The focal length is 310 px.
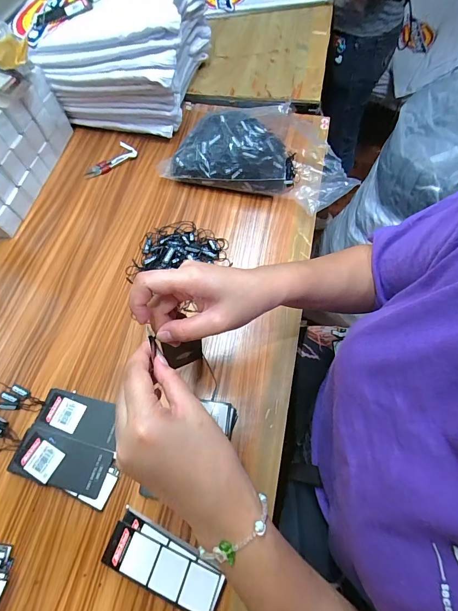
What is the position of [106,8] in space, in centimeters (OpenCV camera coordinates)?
(-22.3, -54.0, 53.5)

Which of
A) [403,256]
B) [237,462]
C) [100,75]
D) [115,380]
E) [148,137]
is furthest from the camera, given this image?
[148,137]

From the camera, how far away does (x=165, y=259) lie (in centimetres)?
47.2

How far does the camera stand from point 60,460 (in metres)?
0.385

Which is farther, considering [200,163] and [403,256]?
[200,163]

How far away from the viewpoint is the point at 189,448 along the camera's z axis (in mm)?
206

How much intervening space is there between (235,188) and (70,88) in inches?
13.89

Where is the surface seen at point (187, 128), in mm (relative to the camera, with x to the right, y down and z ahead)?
(-87, -372, 635)

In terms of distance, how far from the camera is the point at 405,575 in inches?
8.00

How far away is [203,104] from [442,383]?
26.50 inches

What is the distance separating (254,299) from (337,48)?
3.376ft

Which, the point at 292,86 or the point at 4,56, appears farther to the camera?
the point at 292,86

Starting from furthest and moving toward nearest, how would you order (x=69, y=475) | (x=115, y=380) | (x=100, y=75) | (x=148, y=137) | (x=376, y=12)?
(x=376, y=12) > (x=148, y=137) > (x=100, y=75) > (x=115, y=380) > (x=69, y=475)

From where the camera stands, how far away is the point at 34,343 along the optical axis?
1.493 ft

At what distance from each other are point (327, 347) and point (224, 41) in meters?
0.766

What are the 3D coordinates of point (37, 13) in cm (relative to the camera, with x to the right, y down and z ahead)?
(-35.5, -54.0, 54.4)

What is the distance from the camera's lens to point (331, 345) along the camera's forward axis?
1.654 ft

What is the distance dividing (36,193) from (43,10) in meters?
0.342

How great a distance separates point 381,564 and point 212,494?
4.84 inches

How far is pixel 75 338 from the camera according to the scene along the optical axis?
45.7 cm

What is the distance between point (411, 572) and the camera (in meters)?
0.200

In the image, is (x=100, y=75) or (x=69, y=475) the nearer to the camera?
(x=69, y=475)

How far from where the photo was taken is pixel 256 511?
217mm
